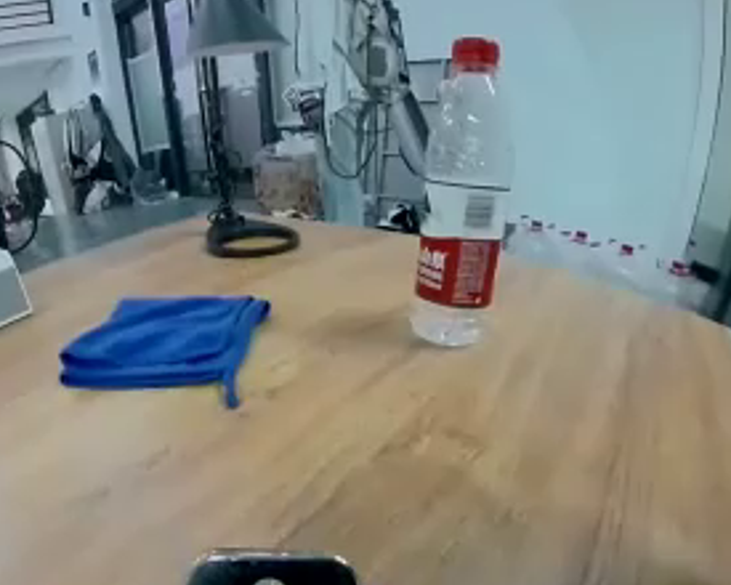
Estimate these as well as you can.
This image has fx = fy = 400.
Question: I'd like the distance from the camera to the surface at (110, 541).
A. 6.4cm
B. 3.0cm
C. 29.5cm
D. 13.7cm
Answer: D. 13.7cm

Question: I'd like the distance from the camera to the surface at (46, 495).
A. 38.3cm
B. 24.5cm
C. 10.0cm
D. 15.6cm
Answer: D. 15.6cm

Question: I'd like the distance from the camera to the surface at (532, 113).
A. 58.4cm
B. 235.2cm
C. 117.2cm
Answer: B. 235.2cm

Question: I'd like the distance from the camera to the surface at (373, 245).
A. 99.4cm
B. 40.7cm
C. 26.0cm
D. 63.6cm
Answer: D. 63.6cm

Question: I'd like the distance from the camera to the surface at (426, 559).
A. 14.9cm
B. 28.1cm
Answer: A. 14.9cm

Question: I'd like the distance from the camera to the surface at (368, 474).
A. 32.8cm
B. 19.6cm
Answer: B. 19.6cm

